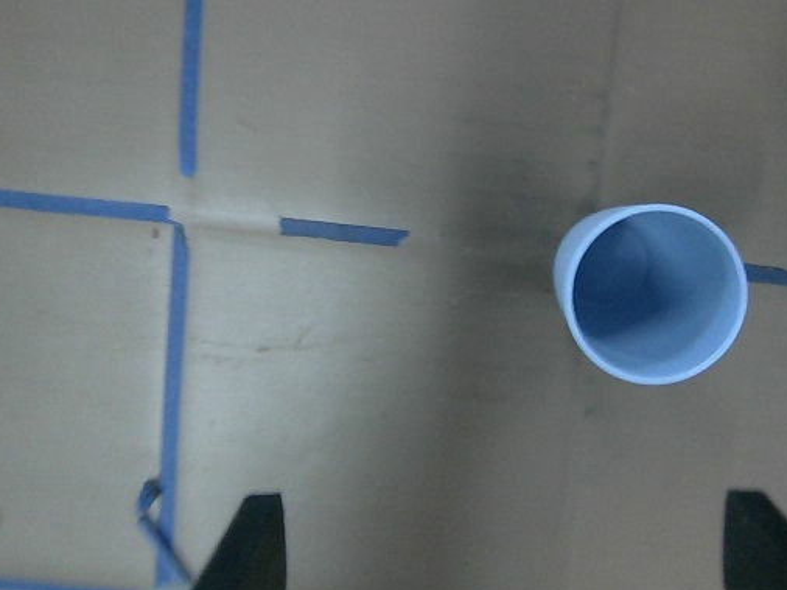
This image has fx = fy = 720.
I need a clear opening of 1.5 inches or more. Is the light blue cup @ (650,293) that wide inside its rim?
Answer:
Yes.
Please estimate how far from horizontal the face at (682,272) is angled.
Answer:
84°.
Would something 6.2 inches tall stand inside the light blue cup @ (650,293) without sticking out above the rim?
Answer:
No.
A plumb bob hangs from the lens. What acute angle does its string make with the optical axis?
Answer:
12°.
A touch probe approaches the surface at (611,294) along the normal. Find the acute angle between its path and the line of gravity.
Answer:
3°.
